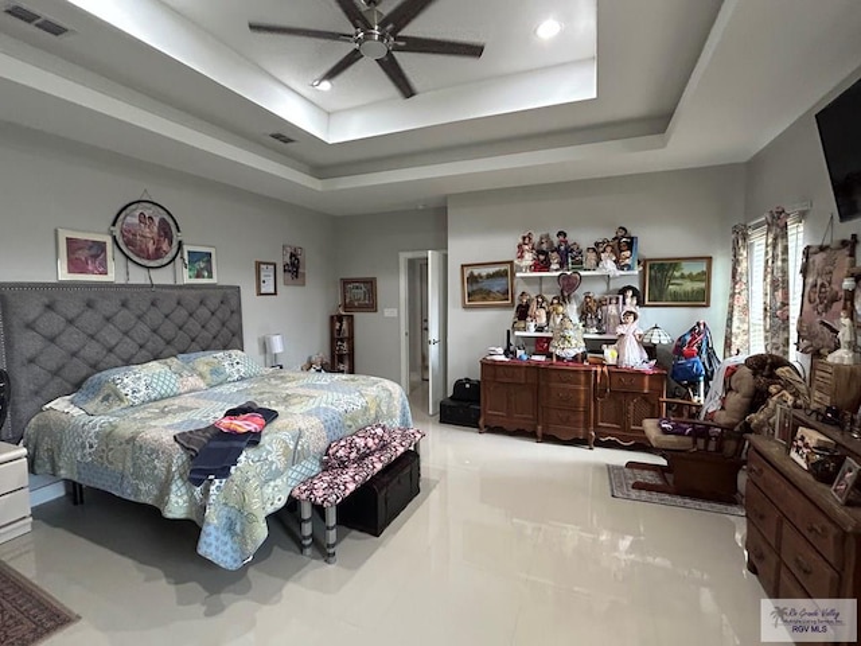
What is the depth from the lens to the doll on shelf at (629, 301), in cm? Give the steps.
Edges: (637, 288), (637, 317)
True size across the line of sight ≈ 29.9 cm
Size in pixels = 317 - 288 = 29 px
Focal length ≈ 420 px
Distance = focal length × true size / size in pixels = 420 × 29.9 / 29 = 433.0 cm
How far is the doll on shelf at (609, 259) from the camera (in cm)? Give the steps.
Edges: (610, 243), (610, 275)
True size across the line of sight ≈ 32.4 cm
Size in pixels = 275 - 243 = 32 px
Distance = focal length × true size / size in pixels = 420 × 32.4 / 32 = 425.2 cm
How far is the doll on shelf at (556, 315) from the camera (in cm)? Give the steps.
Edges: (554, 296), (553, 331)
True size across the line of sight ≈ 37.5 cm
Size in pixels = √((554 - 553)² + (331 - 296)²) = 35 px
Distance = focal length × true size / size in pixels = 420 × 37.5 / 35 = 450.0 cm
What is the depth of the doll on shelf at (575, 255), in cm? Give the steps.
Edges: (575, 242), (575, 269)
True size across the line of sight ≈ 29.0 cm
Size in pixels = 269 - 242 = 27 px
Distance = focal length × true size / size in pixels = 420 × 29.0 / 27 = 451.1 cm
